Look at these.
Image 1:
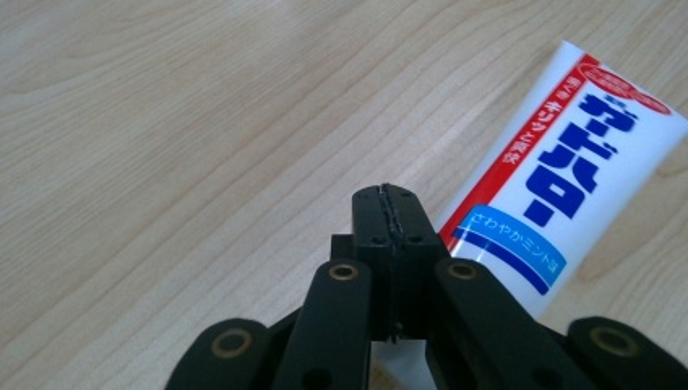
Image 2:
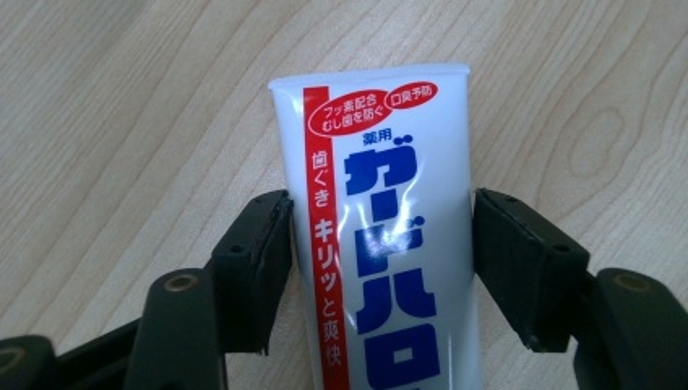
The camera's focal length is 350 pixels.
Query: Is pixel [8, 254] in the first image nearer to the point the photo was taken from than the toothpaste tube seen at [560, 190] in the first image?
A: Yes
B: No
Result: B
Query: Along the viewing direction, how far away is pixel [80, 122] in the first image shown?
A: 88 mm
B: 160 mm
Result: B
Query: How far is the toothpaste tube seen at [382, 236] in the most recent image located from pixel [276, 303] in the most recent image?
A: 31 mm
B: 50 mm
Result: A
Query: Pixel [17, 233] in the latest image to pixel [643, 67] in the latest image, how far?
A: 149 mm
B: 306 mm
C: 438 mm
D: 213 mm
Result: D
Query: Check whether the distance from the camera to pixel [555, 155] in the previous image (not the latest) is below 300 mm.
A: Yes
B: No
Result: A
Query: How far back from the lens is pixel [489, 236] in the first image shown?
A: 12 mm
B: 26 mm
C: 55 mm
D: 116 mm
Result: D
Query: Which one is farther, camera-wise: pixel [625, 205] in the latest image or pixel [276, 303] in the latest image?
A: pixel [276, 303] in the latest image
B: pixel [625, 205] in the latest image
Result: B
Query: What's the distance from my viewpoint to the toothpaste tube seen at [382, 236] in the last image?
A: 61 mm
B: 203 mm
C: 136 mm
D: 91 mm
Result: D
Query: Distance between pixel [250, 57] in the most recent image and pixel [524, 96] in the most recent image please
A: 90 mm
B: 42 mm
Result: A
